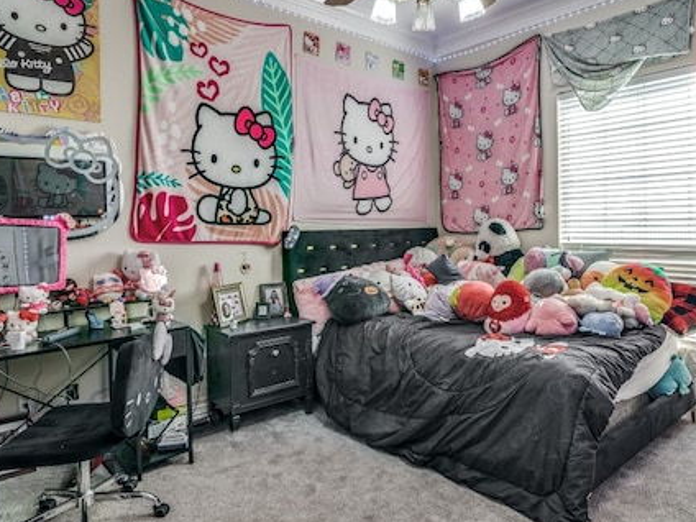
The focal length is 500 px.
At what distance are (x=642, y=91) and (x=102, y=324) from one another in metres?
3.50

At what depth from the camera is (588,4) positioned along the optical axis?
3212 mm

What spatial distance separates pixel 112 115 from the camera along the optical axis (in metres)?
2.79

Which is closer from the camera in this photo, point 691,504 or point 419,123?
point 691,504

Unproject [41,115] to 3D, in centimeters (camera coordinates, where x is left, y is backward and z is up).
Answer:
(152, -257, 73)

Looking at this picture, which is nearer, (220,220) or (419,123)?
(220,220)

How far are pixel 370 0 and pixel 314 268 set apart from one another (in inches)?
77.6

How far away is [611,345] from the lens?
7.41ft

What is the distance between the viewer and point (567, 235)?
3538mm

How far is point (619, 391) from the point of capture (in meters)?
2.16

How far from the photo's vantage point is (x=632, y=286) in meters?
2.74

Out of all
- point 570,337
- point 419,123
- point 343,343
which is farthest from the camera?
point 419,123

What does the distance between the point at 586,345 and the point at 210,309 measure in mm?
2176

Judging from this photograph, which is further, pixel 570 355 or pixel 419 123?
pixel 419 123

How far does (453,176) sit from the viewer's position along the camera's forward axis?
166 inches

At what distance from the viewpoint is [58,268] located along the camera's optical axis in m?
2.46

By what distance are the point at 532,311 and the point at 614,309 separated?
16.9 inches

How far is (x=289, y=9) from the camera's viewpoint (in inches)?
133

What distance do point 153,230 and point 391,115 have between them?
6.91 ft

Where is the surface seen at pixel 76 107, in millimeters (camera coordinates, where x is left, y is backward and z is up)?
(1401, -2664, 804)

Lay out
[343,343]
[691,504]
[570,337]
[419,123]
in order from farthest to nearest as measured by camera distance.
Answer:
[419,123]
[343,343]
[570,337]
[691,504]

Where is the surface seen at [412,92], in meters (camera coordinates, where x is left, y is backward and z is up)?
(-0.57, -4.19, 1.46)

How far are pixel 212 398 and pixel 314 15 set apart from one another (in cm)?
267
